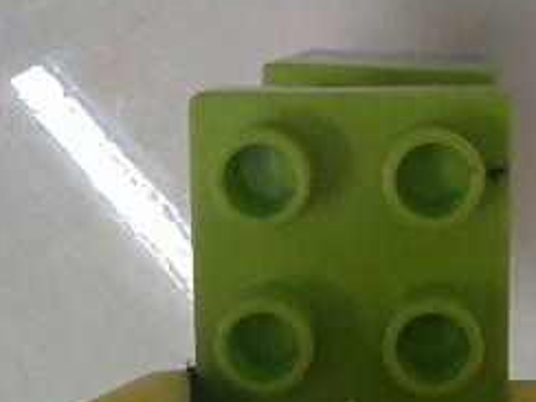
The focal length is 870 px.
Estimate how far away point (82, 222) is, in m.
0.205
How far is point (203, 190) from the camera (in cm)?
8.3
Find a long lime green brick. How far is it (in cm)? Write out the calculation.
Pixel: (352, 205)
Opposite edges: (196, 362), (506, 362)
Size in pixels = 506 - 196 = 310 px
Actual size ~ 3.0 cm
Depth = focal length * actual size / size in pixels = 870 * 3.0 / 310 = 8.4 cm
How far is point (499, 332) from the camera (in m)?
0.083
